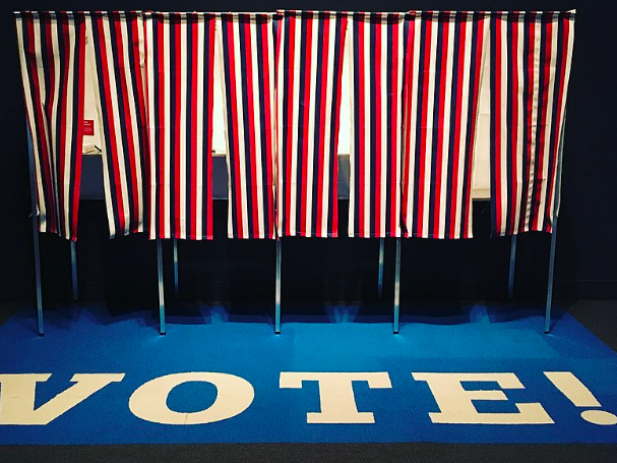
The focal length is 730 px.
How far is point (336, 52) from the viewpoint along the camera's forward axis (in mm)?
4187

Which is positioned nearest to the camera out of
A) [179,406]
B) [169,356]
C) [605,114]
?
[179,406]

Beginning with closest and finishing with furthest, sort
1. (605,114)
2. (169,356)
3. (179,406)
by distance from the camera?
1. (179,406)
2. (169,356)
3. (605,114)

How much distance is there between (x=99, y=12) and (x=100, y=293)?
202 cm

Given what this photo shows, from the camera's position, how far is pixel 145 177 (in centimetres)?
432

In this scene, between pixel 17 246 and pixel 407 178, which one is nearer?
pixel 407 178

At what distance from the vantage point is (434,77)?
421 centimetres

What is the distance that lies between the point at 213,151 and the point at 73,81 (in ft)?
3.29

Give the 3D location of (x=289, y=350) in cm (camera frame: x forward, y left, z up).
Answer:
(425, 11, -69)

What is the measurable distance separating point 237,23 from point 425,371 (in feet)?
7.22

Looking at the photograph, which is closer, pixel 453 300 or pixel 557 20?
pixel 557 20

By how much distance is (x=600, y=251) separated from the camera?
528 cm

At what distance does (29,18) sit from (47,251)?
1731 mm

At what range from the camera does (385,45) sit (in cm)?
417

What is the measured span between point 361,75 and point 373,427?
2005mm

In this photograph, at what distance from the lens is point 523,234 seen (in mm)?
5206

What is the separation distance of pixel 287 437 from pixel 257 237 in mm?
1474

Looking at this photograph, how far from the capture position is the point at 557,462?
303cm

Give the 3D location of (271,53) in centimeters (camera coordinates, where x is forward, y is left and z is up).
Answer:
(416, 21, 102)

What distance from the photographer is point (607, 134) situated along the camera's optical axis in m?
5.12

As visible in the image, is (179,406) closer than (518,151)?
Yes

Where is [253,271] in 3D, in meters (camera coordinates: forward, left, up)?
(5.17, 0.39, -0.28)

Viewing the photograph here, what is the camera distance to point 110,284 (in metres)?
5.17
